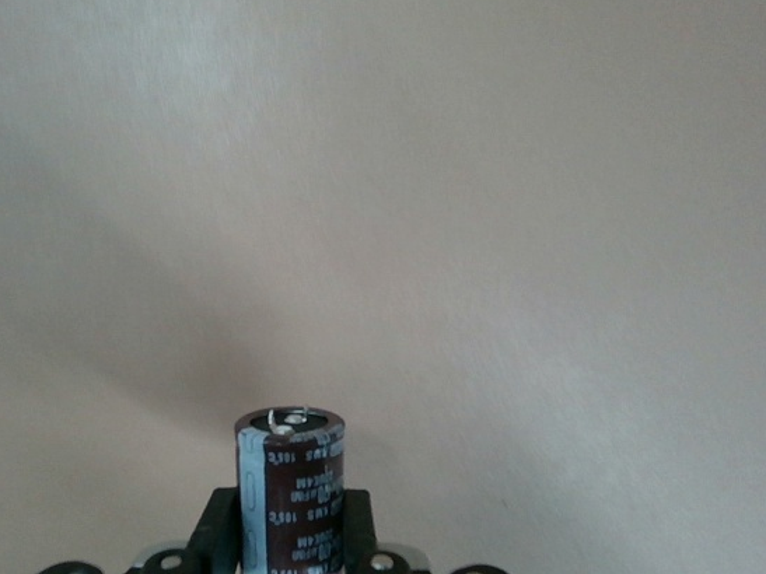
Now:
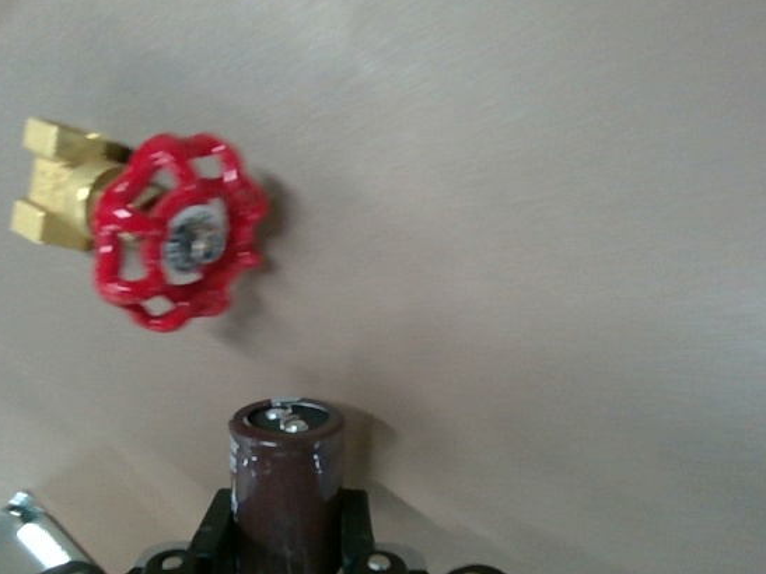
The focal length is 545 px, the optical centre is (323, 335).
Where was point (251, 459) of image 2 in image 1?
moved
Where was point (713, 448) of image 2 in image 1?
[110, 394]
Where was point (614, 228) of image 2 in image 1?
[56, 239]
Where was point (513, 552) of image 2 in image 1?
out of view
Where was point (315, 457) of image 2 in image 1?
moved
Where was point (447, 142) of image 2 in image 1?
out of view
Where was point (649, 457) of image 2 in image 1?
[73, 396]
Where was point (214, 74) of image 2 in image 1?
out of view
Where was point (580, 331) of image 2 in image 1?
[32, 304]
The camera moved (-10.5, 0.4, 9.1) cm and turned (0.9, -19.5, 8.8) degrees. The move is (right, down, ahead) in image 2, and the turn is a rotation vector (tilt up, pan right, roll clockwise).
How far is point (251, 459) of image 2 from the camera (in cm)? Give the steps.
Same point in image 1: it moved, so can't triangulate
Depth ≈ 13.3 cm
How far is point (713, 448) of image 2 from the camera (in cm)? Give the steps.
Same point in image 1: (110, 394)
Lens distortion: small
Without the rotation = (110, 394) rotated by (-0.9, 19.5, -8.8) degrees = (316, 415)
Disparity in x = 316 - 713 = -397 px
Pixels from centre = 316 - 323 = -7 px
Depth = (focal length * move right - pixels from centre * move ahead) / disparity = (545 * (-10.5) - (-7) * 9.1) / (-397) = (-5722.5 - (-63.7)) / (-397) = -5658.8 / (-397) = 14.3 cm
